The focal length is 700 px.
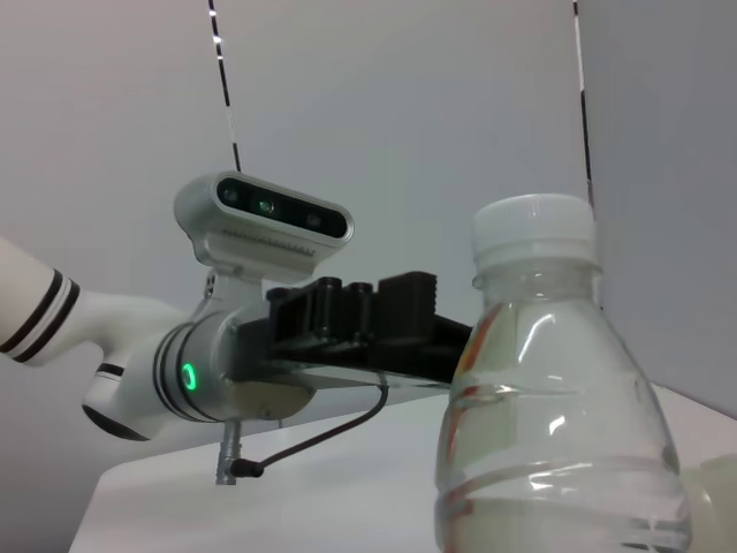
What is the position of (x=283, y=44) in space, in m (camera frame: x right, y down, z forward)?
(-0.098, -0.249, 0.749)

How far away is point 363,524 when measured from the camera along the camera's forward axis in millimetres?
550

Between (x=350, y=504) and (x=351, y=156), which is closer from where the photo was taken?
(x=350, y=504)

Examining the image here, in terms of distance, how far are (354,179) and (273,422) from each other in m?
0.293

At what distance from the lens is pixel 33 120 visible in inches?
28.37

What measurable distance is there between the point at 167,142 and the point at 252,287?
40.4 cm

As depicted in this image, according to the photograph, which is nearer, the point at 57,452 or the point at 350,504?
the point at 350,504

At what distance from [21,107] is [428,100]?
0.425m

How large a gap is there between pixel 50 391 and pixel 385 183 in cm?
42.5

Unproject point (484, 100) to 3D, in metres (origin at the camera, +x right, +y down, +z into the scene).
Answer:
(0.122, -0.200, 0.788)

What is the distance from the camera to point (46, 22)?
710 mm

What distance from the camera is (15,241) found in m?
0.729

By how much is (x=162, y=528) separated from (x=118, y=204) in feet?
1.116

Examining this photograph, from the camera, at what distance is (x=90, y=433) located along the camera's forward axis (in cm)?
76.5

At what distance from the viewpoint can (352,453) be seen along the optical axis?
2.265ft

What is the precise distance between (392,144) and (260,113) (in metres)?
0.147

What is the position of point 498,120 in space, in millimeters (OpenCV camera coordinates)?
(138, -179, 794)

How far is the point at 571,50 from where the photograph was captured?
2.601ft

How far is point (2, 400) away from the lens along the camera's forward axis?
0.743 metres

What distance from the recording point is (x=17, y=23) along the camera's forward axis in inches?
27.77
